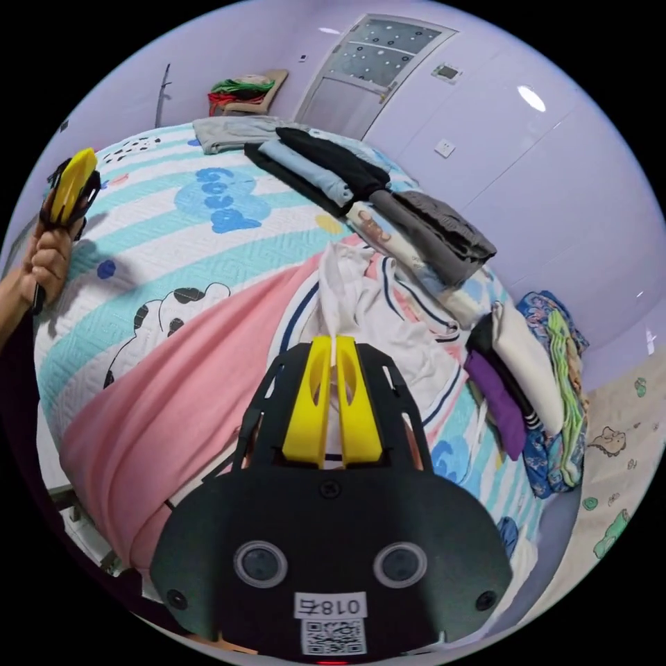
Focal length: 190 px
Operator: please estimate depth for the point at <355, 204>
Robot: 28.3 centimetres
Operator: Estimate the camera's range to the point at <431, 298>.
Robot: 30.3 centimetres
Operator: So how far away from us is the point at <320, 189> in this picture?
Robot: 29.0 centimetres
